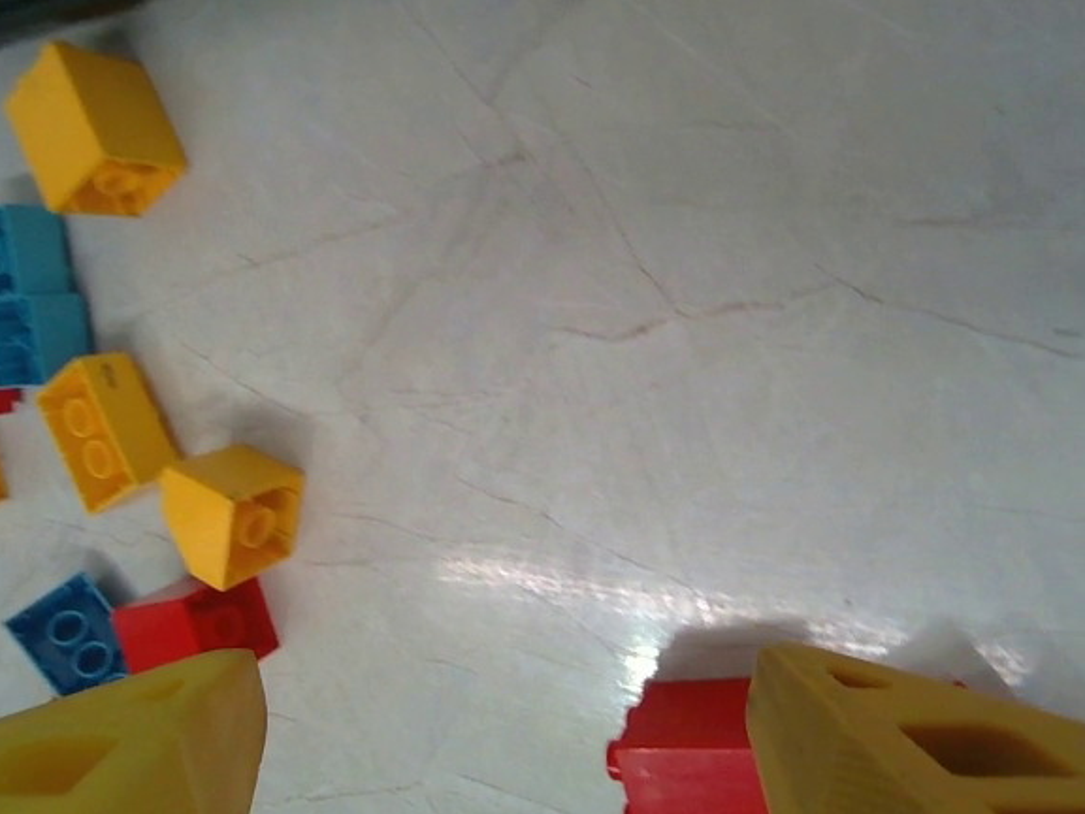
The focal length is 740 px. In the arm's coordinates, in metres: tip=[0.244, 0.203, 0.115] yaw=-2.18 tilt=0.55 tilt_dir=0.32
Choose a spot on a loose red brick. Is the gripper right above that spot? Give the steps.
Loose red brick: pixel (690, 767)
Where the gripper would land: (684, 496)
Gap right in the picture ≈ 0.009 m
Gap up in the picture ≈ -0.053 m
Picture right, in the arm's axes = (cos(yaw), sin(yaw)) = (cos(-2.18), sin(-2.18)) = (-0.572, -0.820)
Picture up, in the arm's axes = (-sin(yaw), cos(yaw)) = (0.820, -0.572)
Move = gap right × picture right + gap up × picture up = 0.009 × (-0.572, -0.820) + (-0.053) × (0.820, -0.572) = (-0.049, 0.023) m
New position = tip + move = (0.244, 0.203) + (-0.049, 0.023) = (0.195, 0.226) m
Length of the move = √((-0.049)² + 0.023²) = 0.054 m
Lined up (within 0.02 m)? 0.054 ≥ 0.02, so no
